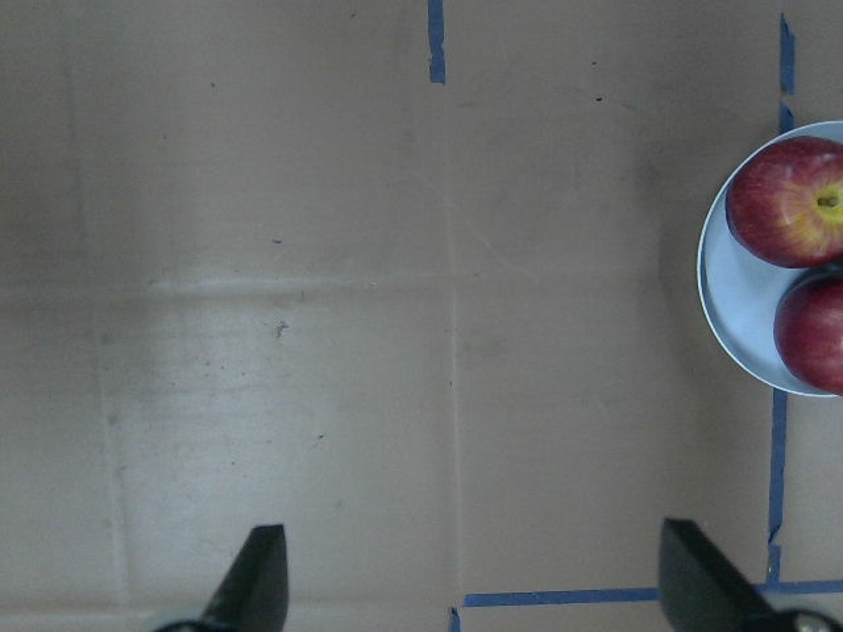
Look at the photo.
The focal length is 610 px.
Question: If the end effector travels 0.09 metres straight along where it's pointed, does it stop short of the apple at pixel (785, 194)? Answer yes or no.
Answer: yes

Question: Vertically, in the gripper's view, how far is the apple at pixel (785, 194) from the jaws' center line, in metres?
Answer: 0.11 up

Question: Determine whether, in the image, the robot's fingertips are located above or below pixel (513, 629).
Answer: above

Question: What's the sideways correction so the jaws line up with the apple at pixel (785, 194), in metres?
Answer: 0.20 right

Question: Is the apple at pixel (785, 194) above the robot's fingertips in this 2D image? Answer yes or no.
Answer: yes

